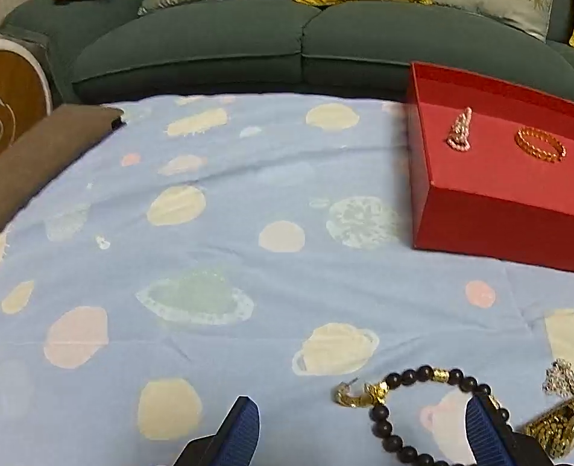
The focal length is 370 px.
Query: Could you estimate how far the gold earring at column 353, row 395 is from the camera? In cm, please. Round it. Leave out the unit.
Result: 16
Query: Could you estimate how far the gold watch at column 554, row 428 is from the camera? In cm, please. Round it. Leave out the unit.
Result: 12
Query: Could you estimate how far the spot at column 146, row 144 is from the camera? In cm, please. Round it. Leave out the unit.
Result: 34
